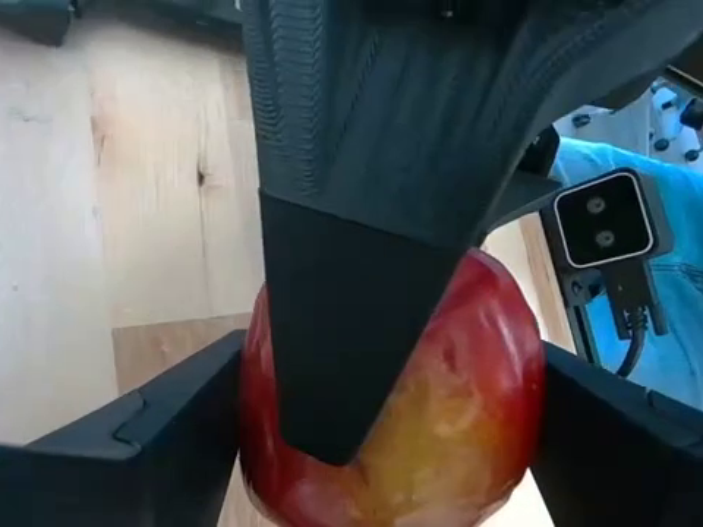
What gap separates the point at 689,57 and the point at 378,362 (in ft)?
0.340

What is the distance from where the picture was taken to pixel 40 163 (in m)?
0.137

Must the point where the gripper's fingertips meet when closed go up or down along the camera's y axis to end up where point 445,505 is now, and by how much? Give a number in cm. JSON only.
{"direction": "down", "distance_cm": 1.9}

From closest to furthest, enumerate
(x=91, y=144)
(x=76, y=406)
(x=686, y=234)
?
(x=76, y=406) → (x=91, y=144) → (x=686, y=234)

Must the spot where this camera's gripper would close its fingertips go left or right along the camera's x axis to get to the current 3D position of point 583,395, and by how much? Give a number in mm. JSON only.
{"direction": "right", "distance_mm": 29}

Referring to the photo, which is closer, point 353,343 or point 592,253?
point 353,343

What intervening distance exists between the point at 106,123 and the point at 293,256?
0.121 metres

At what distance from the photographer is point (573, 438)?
78mm

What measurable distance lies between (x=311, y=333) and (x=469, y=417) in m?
0.031

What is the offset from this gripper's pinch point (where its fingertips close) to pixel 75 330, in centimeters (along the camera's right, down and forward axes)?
(-8.5, -0.1, 2.2)

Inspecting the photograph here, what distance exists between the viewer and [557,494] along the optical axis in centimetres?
8.3

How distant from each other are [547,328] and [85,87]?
23.5 centimetres

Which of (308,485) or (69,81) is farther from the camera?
(69,81)

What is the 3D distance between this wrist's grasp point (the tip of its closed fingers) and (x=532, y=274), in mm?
177

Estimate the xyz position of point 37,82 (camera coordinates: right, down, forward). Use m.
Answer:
(-0.096, -0.055, 0.142)

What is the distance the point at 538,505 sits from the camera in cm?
21.8

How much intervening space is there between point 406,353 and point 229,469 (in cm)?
4.7

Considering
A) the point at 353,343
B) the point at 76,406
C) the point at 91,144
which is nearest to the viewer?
the point at 353,343

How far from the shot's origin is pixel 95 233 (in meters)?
0.141

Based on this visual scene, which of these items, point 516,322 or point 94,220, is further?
point 94,220

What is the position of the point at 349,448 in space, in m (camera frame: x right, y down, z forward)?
(0.000, 0.028, 0.071)

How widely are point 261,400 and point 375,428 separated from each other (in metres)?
0.021

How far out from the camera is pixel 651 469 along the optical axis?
6.2 cm

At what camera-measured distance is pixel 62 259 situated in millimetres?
134

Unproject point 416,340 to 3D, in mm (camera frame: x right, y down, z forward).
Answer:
(9, 10, 63)

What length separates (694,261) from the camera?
612mm

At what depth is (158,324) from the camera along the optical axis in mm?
145
